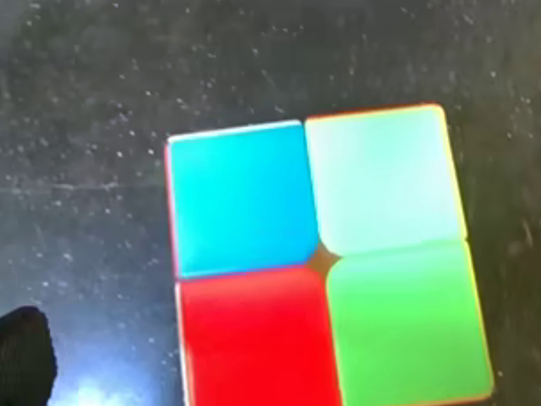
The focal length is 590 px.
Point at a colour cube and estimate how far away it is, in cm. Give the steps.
Position in the image: (332, 333)
Opposite edges: (175, 289), (467, 251)
Span in pixels = √((467 − 175)² + (289 − 251)²) = 294 px
Actual span ≈ 4.8 cm
Depth = focal length × actual span / span in pixels = 590 × 4.8 / 294 = 9.6 cm
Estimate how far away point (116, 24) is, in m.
0.160
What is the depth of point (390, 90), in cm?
15.4
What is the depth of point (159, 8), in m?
0.161
